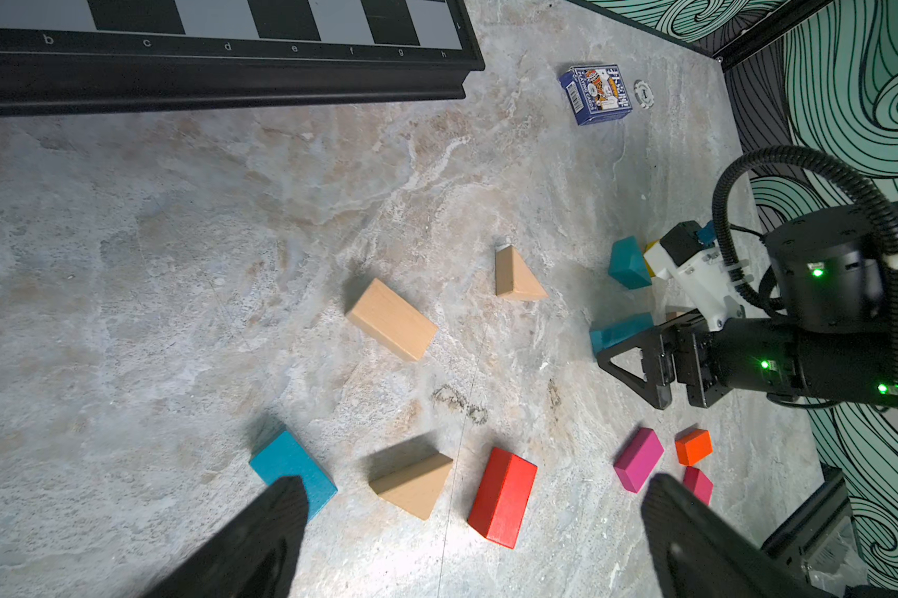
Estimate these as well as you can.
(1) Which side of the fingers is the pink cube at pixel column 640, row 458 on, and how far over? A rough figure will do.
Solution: 17 cm right.
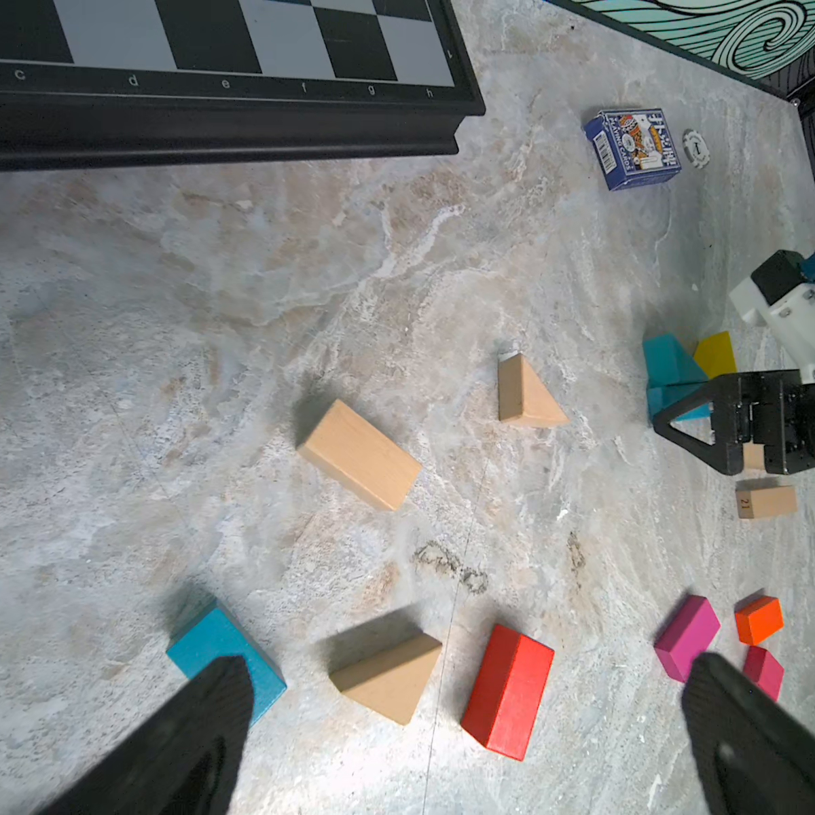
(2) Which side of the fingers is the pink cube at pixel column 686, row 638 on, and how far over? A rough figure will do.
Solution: 17 cm right.
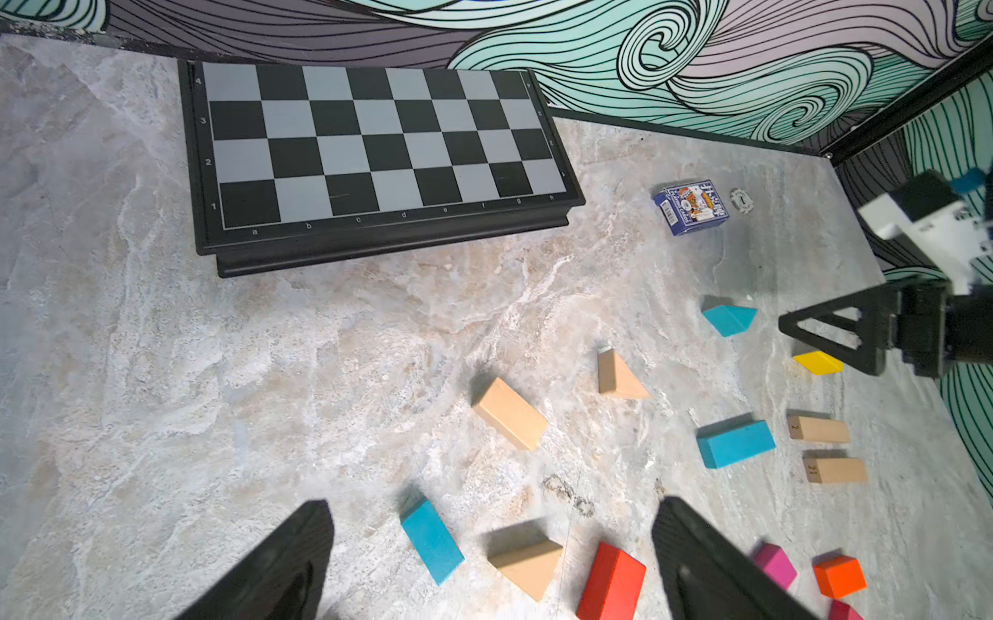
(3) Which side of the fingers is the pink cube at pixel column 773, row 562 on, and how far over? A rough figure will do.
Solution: 28 cm right.
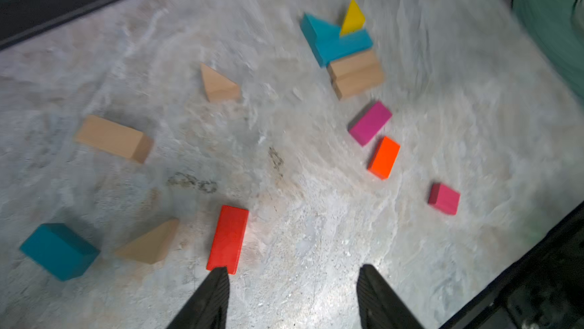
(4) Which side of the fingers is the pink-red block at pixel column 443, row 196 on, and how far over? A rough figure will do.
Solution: 20 cm right.
